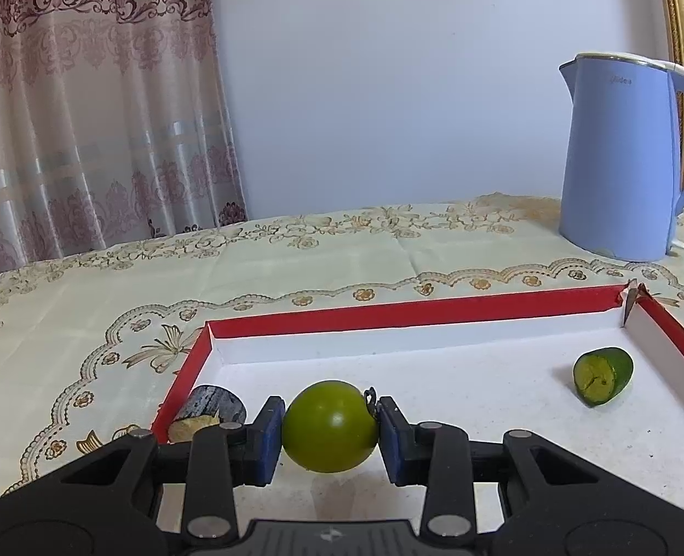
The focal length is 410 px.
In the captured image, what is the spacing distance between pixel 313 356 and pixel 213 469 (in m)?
0.195

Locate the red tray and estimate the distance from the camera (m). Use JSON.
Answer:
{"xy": [411, 312], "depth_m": 0.262}

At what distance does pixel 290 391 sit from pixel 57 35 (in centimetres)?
92.9

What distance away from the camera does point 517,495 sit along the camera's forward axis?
7.1 cm

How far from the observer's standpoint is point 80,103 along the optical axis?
0.727m

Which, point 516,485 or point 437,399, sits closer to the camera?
point 516,485

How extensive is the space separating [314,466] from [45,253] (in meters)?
0.911

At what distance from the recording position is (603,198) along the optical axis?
376mm

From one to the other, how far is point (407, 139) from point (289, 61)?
0.405 meters

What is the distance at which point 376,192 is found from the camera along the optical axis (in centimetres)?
114.2

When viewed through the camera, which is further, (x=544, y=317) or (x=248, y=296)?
(x=248, y=296)

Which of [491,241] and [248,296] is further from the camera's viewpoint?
[491,241]

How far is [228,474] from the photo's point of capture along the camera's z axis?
7.2cm

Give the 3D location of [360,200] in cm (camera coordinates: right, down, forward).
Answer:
(5.4, -22.4, 116.8)

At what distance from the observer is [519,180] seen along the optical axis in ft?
3.272

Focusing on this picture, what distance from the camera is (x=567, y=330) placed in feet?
0.854

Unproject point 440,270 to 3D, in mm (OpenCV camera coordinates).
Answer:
(92, -7, 377)

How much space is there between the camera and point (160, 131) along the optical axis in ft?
3.335
